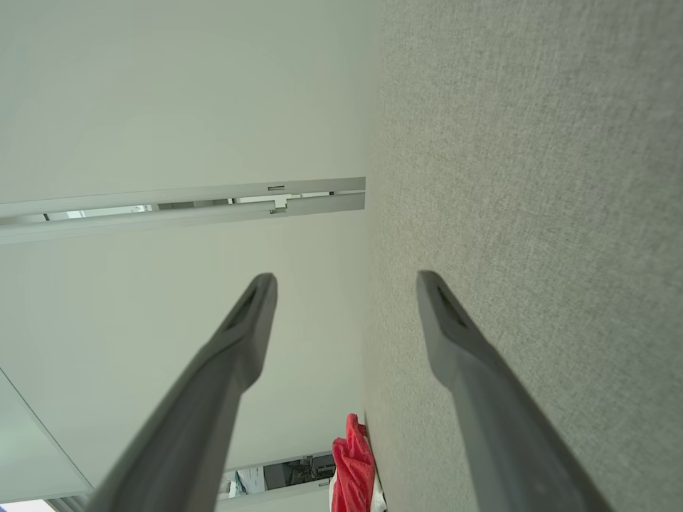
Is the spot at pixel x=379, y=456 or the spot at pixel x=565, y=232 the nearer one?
The spot at pixel x=565, y=232.
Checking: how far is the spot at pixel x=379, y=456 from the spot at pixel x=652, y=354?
476 mm.
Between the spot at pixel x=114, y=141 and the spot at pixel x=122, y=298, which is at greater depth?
The spot at pixel x=122, y=298.
